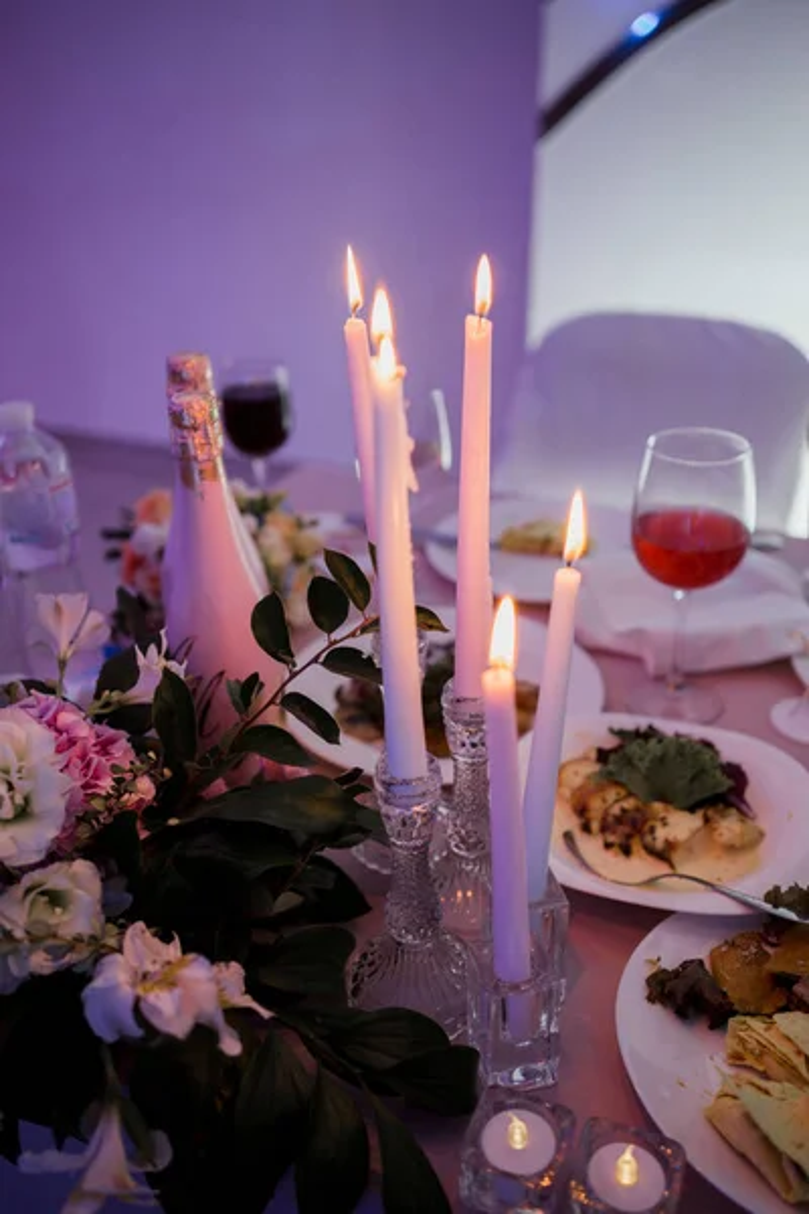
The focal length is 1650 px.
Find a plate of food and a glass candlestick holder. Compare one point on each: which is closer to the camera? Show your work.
Plate of food: pixel (437, 668), depth ≈ 127.6 cm
Glass candlestick holder: pixel (411, 915), depth ≈ 95.5 cm
Compare the depths: 95.5 < 127.6
Answer: glass candlestick holder
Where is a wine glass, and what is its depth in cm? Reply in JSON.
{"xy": [690, 541], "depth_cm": 126.4}
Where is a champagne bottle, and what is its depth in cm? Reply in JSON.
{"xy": [209, 565], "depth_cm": 111.4}
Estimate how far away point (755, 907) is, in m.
1.008
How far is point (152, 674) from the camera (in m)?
0.943
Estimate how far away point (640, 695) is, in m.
1.281
